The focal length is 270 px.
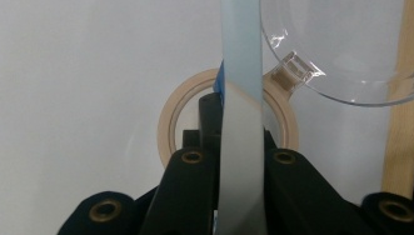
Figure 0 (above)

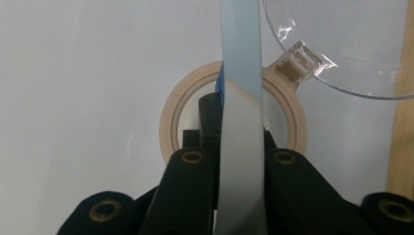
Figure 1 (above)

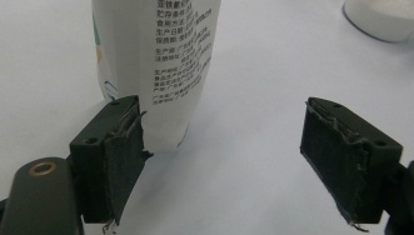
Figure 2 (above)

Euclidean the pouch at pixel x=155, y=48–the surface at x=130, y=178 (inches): 1.7
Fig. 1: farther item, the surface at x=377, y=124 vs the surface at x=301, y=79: surface at x=377, y=124
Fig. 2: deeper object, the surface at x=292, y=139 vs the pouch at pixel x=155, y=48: surface at x=292, y=139
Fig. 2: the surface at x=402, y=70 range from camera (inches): 10.6
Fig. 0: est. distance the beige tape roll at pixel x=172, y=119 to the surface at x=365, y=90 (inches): 3.8
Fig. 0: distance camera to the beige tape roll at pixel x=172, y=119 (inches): 6.0
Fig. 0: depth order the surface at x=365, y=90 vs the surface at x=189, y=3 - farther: surface at x=189, y=3
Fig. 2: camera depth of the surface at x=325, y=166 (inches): 3.6
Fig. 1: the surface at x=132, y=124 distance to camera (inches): 9.3
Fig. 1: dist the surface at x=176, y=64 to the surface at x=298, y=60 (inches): 5.2
